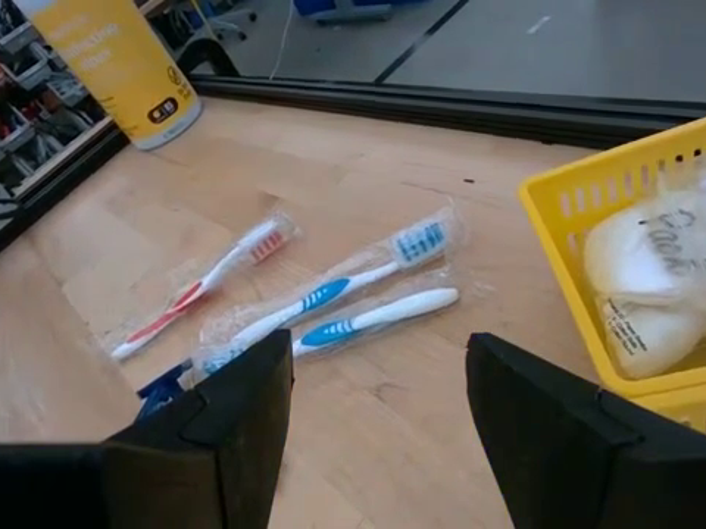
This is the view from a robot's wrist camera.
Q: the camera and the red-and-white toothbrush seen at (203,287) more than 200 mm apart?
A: Yes.
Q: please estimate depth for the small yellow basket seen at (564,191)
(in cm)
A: About 22.4 cm from the camera.
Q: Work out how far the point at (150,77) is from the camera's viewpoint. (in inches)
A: Somewhere near 21.8 in.
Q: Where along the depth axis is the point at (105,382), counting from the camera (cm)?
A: Somewhere near 34.0 cm.
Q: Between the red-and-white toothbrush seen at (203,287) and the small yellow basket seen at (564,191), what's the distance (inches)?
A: That's roughly 9.9 in.
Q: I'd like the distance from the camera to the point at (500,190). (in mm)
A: Roughly 311 mm.
